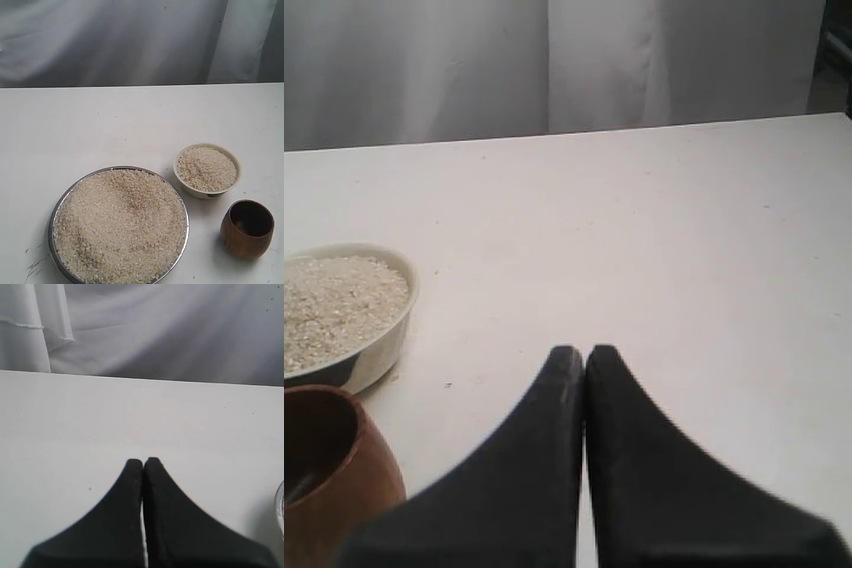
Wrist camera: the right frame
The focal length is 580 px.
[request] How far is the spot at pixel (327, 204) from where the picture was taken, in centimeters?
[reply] 56.9 centimeters
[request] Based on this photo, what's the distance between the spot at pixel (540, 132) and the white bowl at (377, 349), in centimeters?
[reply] 61.6 centimeters
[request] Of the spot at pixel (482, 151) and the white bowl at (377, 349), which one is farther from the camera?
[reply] the spot at pixel (482, 151)
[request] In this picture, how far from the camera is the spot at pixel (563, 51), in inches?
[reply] 31.3 inches
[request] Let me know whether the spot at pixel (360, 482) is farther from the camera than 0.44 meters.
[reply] no
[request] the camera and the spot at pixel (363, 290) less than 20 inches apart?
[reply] yes
